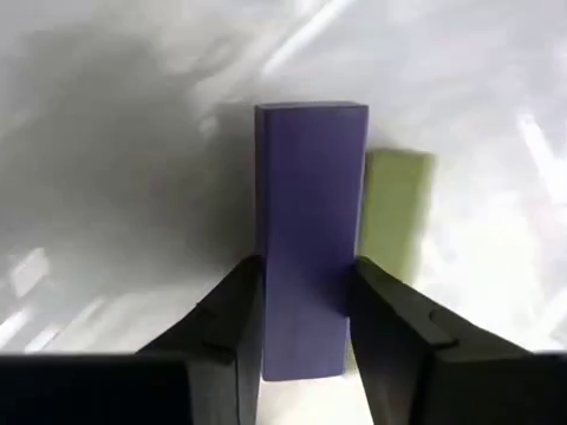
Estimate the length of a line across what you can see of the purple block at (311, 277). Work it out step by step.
True size ~ 7.1 cm
Endpoints: (311, 103), (311, 378)
Apparent size = 378 - 103 = 275 px
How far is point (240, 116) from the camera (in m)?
0.10
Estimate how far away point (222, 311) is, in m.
0.07
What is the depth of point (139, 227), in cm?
10.2
